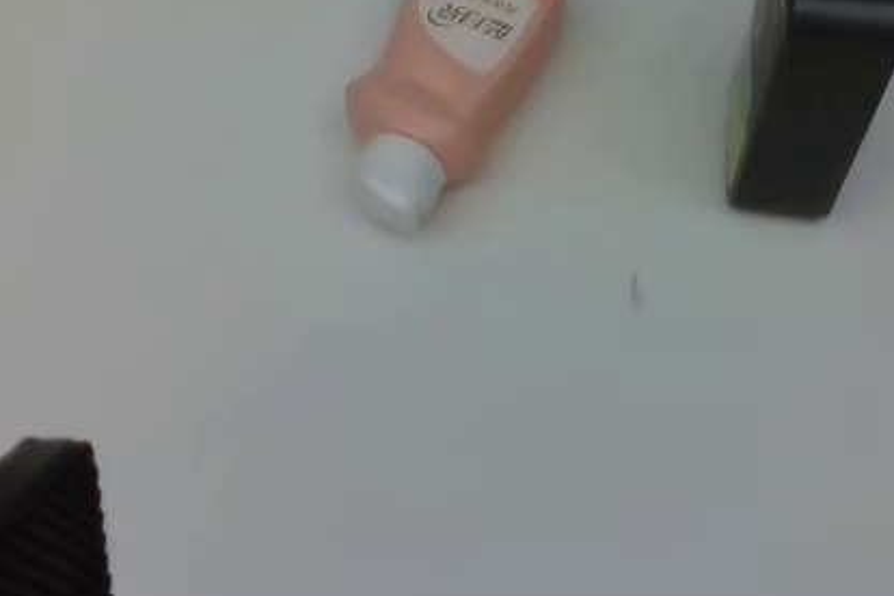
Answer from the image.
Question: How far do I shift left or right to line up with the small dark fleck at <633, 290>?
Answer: Right by 1.7 in.

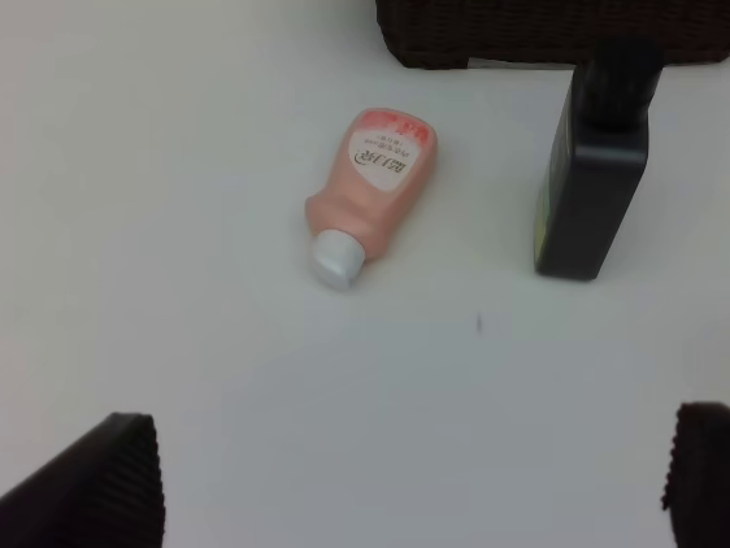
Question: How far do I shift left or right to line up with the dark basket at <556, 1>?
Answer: Right by 3.8 in.

